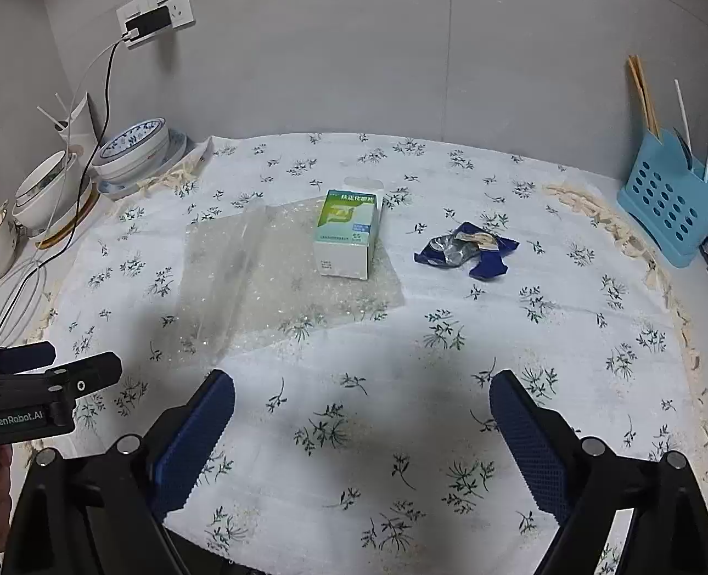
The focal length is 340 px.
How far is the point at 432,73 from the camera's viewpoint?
0.395 meters

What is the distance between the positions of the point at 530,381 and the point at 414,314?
122mm

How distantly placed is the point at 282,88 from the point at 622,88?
51.9 centimetres

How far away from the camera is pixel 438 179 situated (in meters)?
0.425

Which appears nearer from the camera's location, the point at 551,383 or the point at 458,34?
the point at 551,383

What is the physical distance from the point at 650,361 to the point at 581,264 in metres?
0.138

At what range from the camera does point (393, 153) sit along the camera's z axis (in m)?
0.469

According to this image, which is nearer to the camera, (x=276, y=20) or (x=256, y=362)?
(x=256, y=362)

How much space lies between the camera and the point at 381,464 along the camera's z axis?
228 millimetres

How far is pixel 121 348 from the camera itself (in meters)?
0.302

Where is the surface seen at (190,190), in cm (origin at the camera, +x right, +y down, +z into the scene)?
(-25.0, -14.7, 45.8)

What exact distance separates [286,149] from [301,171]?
0.244 ft

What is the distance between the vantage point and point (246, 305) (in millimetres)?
322

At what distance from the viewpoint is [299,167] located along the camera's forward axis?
46.9 cm

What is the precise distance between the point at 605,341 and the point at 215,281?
1.345 ft

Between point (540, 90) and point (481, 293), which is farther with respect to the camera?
point (540, 90)

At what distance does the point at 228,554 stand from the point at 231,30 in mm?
633

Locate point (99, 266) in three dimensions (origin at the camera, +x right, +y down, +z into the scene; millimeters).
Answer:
(-366, -28, 383)

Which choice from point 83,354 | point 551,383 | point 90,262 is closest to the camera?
point 551,383

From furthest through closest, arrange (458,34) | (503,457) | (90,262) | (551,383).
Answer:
(90,262), (458,34), (551,383), (503,457)

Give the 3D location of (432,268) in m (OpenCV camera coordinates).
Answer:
(0.079, -0.019, 0.335)

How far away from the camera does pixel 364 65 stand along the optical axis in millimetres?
406

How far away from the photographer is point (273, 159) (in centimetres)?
48.6
